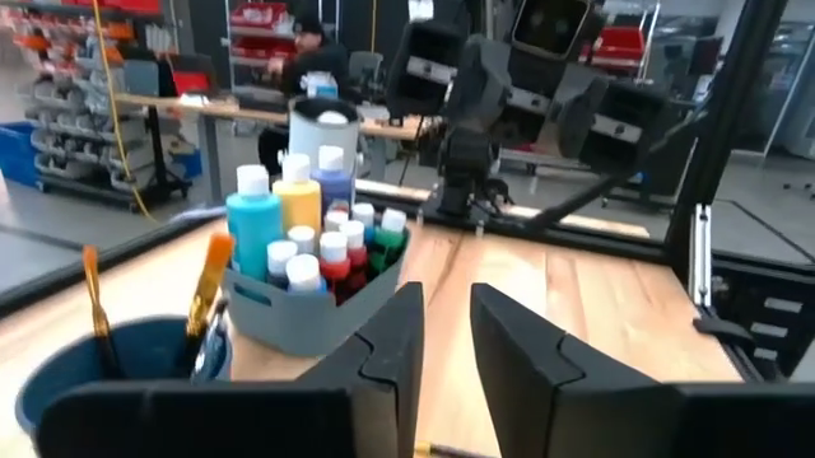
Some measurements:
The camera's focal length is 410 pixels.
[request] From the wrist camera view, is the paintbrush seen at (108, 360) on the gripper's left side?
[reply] Yes.
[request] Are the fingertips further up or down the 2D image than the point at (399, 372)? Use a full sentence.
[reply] The fingertips are further up in the 2D image.
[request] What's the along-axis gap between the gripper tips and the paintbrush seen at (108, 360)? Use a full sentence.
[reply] Looking down the gripper's axis, the fingertips are behind the paintbrush seen at (108, 360) by 3.2 inches.
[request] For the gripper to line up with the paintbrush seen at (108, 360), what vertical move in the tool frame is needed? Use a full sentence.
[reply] To bring the jaws onto the paintbrush seen at (108, 360) vertically in the wrist view, the gripper should travel 3.2 inches down.
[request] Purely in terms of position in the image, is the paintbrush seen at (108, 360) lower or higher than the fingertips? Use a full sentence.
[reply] In the image, the paintbrush seen at (108, 360) appears lower than the fingertips.
